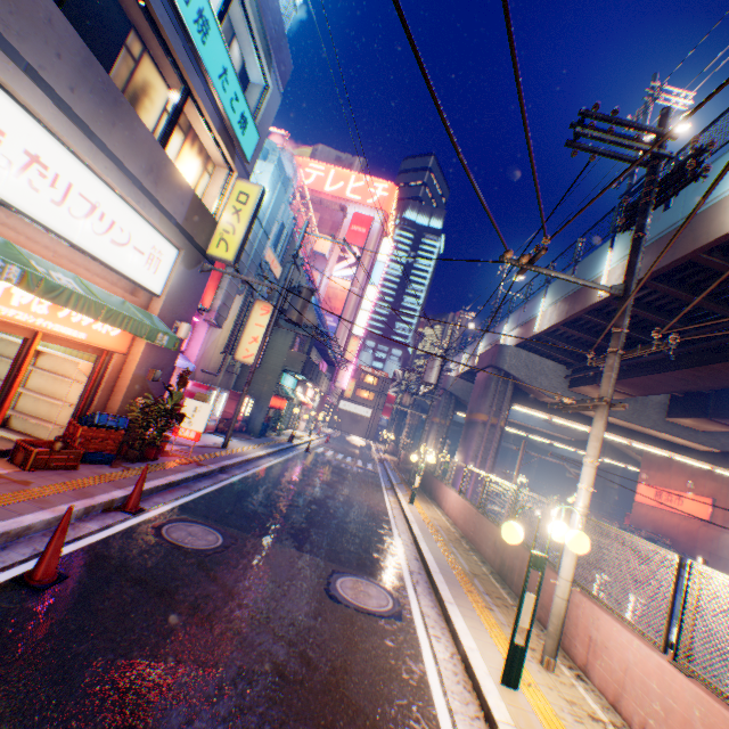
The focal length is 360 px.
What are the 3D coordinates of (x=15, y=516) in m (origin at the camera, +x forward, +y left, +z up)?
(4.92, 4.71, -2.05)

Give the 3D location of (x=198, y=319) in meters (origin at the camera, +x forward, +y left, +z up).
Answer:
(15.55, 7.07, 1.92)

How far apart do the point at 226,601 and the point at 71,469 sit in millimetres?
4638

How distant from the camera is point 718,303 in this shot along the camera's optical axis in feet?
36.6

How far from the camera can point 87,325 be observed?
24.3 feet

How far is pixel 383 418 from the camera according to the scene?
226ft

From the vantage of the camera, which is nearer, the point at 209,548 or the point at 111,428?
the point at 209,548

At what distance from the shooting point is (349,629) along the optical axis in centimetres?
519

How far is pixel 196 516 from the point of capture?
292 inches

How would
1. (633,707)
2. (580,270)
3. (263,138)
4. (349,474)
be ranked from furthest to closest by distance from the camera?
(349,474)
(580,270)
(263,138)
(633,707)

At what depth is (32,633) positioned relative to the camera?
11.3 feet

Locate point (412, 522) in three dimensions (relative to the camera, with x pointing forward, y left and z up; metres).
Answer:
(12.05, -1.60, -5.21)

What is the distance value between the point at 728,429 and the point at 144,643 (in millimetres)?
25298

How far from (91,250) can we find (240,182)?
5.26 m

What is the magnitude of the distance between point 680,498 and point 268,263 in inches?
1262

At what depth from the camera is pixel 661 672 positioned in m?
4.40

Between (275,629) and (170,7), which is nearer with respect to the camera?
(275,629)

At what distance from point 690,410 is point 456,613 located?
19475 mm

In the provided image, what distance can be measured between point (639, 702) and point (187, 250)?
11856 millimetres

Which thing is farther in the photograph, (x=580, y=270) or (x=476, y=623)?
(x=580, y=270)

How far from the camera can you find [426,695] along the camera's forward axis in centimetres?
435

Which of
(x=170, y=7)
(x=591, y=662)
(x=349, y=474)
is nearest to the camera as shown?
(x=591, y=662)

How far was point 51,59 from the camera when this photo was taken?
5160mm
